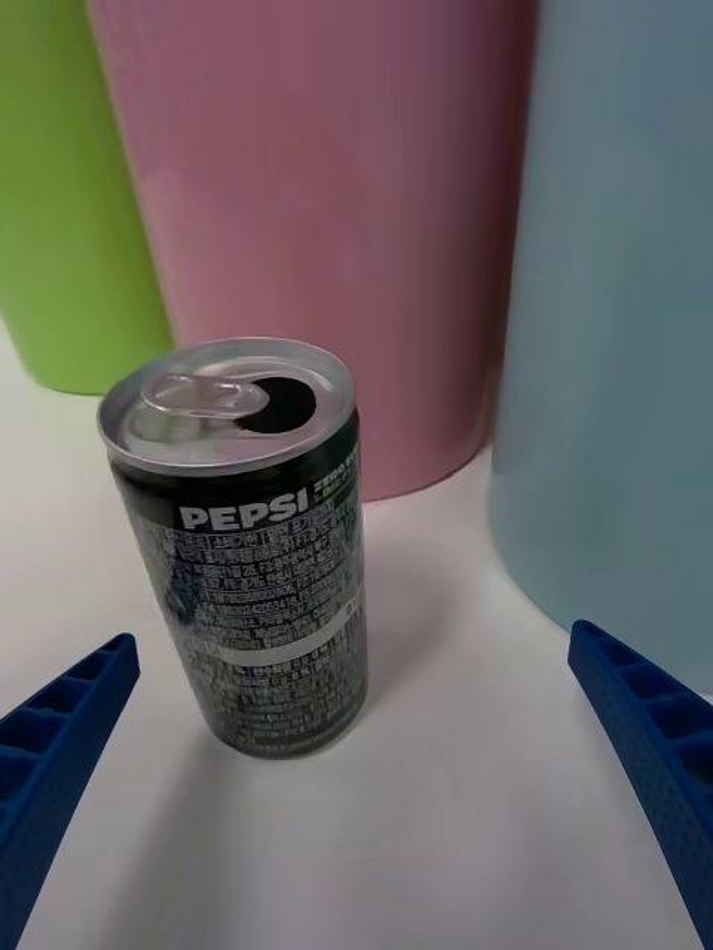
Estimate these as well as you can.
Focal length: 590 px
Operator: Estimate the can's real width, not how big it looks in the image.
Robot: approx. 4.7 cm
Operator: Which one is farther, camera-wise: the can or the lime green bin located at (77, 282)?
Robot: the lime green bin
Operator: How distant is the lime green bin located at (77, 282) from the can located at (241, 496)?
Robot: approx. 24.7 cm
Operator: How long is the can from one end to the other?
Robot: approx. 11.1 cm
